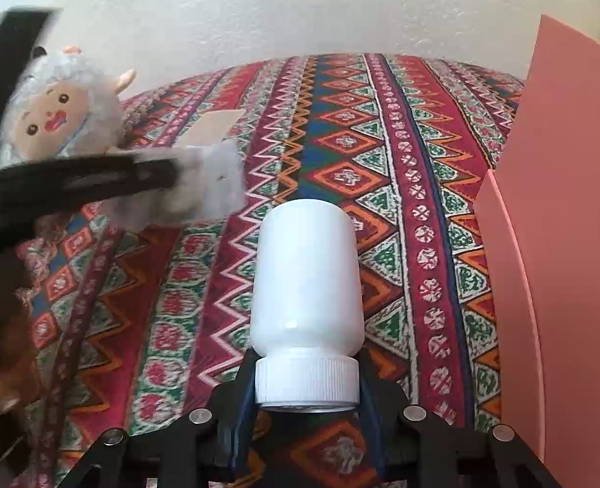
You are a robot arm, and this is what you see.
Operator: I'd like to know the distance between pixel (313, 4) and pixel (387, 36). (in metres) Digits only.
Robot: 0.105
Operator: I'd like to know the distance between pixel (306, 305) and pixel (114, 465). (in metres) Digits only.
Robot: 0.063
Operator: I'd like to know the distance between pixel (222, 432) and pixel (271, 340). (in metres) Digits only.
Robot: 0.031
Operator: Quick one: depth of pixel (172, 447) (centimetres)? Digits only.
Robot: 5.7
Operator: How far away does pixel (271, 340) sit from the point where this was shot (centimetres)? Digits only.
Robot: 9.1
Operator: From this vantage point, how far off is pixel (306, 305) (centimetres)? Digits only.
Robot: 9.3
